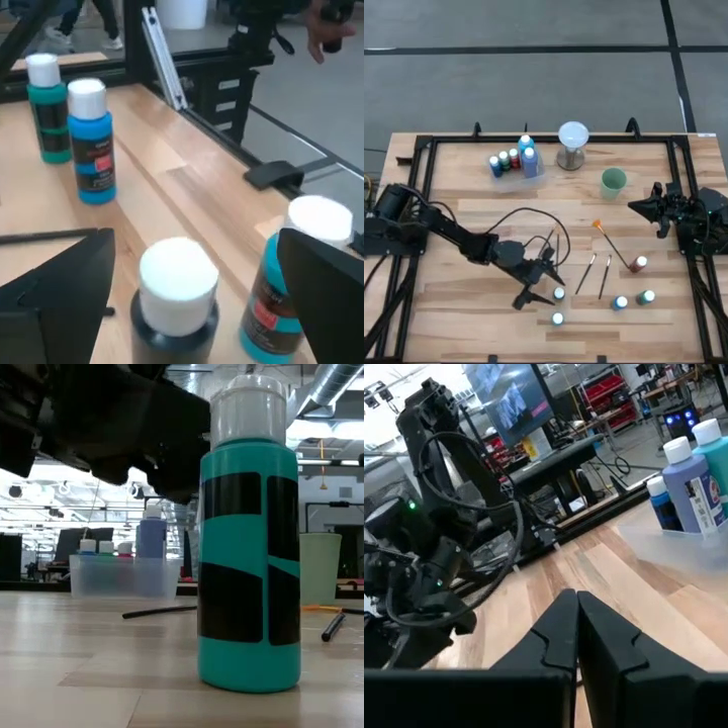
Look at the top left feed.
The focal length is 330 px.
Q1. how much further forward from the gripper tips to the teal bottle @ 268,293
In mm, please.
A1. roughly 31 mm

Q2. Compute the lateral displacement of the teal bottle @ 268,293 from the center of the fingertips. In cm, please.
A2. right 3.5 cm

